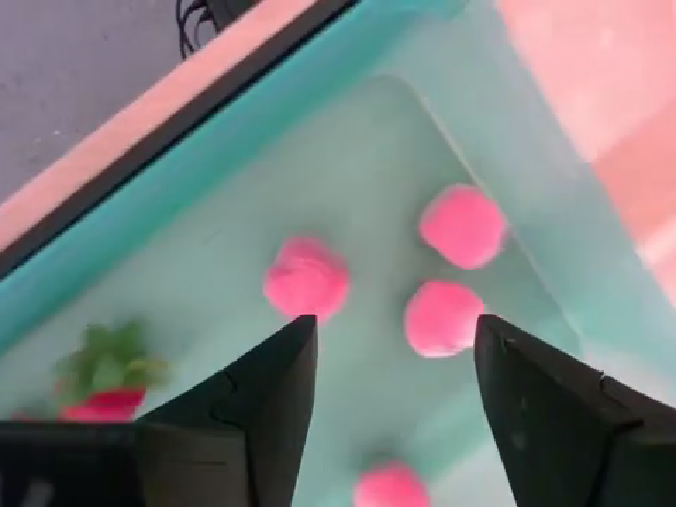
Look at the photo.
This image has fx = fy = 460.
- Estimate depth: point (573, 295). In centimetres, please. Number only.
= 21
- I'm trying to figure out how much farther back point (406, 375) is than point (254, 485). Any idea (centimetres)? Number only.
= 14
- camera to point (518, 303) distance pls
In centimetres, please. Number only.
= 20
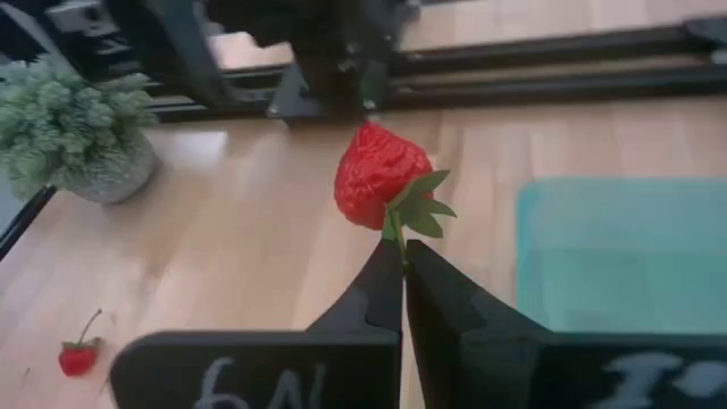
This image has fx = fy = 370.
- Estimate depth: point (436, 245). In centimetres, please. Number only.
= 28
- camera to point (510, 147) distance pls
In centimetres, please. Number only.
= 32
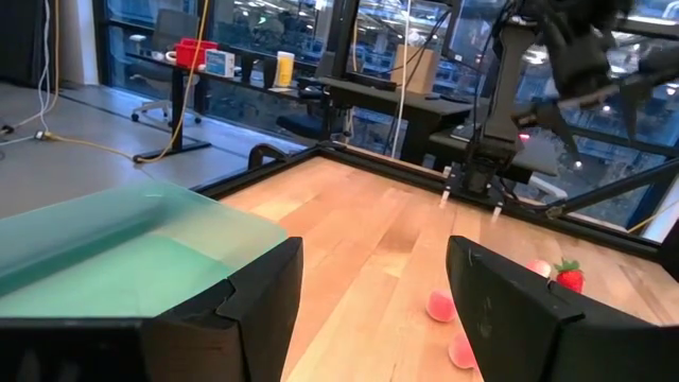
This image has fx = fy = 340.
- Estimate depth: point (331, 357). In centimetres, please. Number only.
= 29
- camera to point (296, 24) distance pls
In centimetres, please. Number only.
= 333
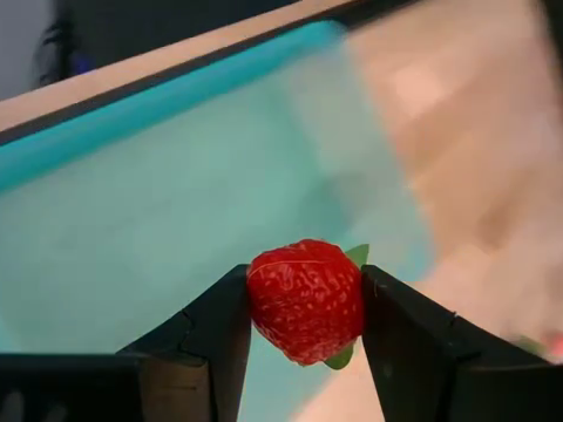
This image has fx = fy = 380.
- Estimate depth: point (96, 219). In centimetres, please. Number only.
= 22
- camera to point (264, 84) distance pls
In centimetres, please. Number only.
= 29
